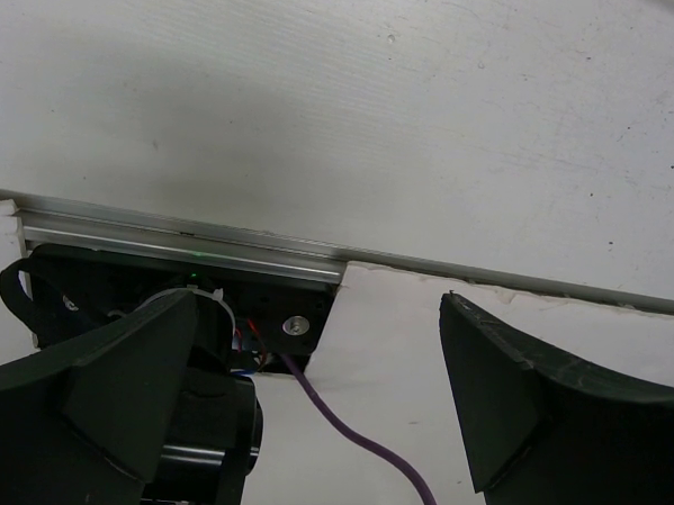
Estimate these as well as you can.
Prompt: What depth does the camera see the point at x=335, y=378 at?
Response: approx. 38.7 cm

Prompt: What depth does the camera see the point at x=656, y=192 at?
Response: approx. 31.6 cm

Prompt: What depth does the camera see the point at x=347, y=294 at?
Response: approx. 32.9 cm

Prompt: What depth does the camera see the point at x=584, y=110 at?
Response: approx. 27.1 cm

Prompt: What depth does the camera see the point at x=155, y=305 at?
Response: approx. 12.5 cm

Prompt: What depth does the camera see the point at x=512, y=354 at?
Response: approx. 9.1 cm

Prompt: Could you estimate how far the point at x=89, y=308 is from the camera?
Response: approx. 29.8 cm

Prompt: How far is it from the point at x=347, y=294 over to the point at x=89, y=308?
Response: approx. 18.0 cm

